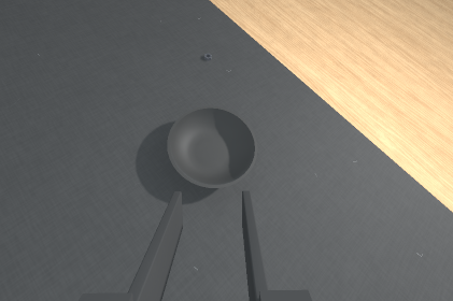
jaw alignment to point (38, 29) (centimetres)	left by 24.7; up by 13.9
TCP approach distance the bowl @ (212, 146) (centimetres)	14.4
hand lateral shift for point (303, 195) (centimetres)	right by 9.6
point (80, 185) separation from fingertips (centimetres)	17.1
